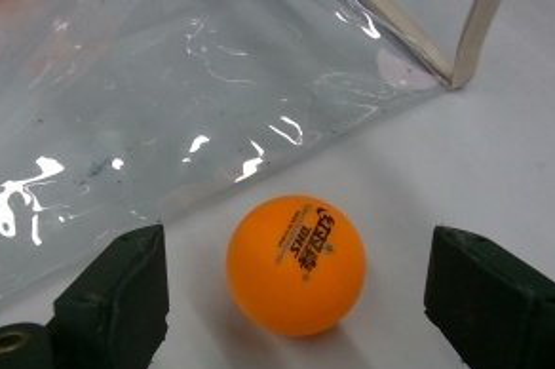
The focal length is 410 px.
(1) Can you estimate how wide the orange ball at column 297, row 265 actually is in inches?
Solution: 1.5 in
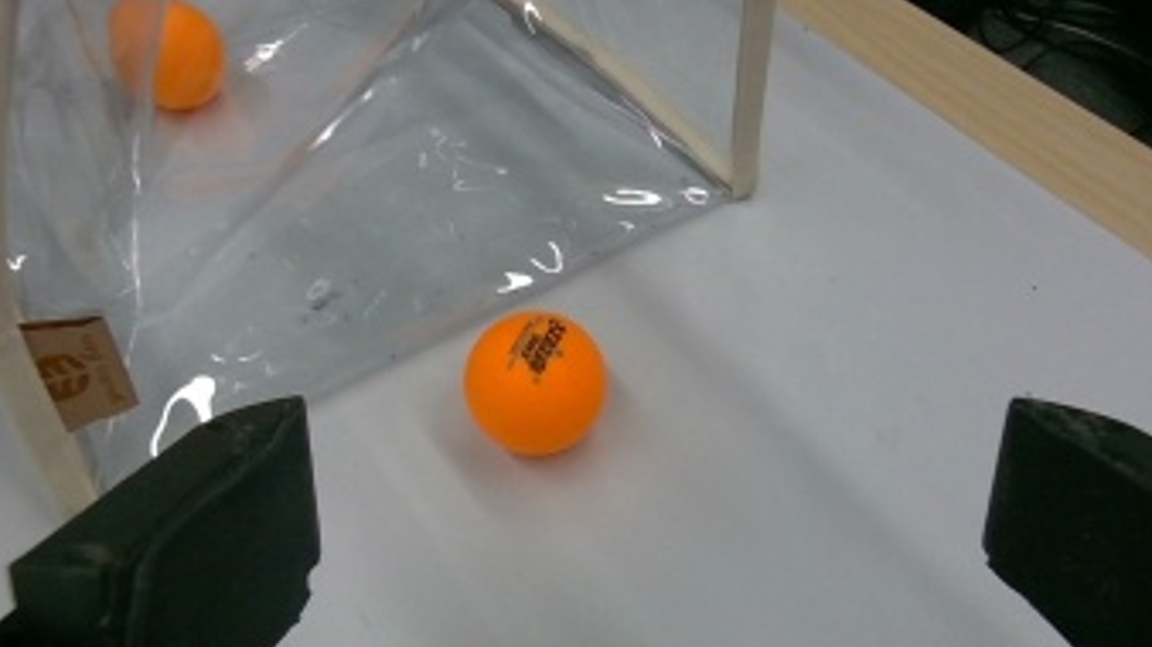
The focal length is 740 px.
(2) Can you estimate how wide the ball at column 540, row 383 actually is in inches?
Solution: 1.5 in
